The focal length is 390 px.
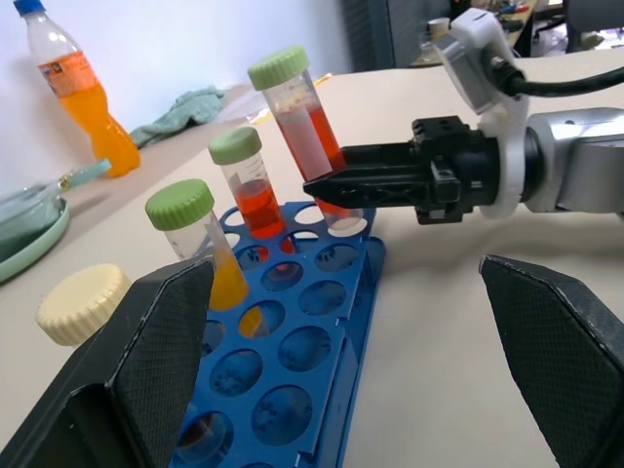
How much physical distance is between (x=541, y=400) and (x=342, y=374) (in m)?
0.119

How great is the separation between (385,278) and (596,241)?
0.450 feet

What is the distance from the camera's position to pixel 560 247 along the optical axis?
253 mm

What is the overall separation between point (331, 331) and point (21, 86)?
65.0cm

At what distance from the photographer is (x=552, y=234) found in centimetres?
26.3

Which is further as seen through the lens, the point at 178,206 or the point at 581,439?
the point at 178,206

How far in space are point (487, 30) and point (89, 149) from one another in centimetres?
67.7

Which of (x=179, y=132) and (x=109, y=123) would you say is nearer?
(x=109, y=123)

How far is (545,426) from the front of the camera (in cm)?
7.5

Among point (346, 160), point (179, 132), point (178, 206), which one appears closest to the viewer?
point (178, 206)

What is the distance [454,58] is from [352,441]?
0.196 m

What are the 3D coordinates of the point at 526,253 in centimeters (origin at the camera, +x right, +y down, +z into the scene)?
(14.2, 1.1, 25.6)

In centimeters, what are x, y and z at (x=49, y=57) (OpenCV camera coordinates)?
(-36.9, -25.0, 53.0)

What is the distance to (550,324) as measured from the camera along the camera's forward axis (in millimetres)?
72

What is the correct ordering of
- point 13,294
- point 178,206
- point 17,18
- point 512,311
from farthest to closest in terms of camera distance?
point 17,18, point 13,294, point 178,206, point 512,311

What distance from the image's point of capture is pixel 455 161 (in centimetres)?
21.9

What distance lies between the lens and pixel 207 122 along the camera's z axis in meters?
0.738

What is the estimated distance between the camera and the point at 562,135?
210 millimetres

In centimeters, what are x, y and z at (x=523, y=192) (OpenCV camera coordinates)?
(12.6, -2.6, 23.1)

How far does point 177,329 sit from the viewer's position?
3.04 inches

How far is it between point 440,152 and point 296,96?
8.8cm

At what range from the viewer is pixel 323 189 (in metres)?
0.239

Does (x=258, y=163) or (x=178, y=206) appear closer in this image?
(x=178, y=206)
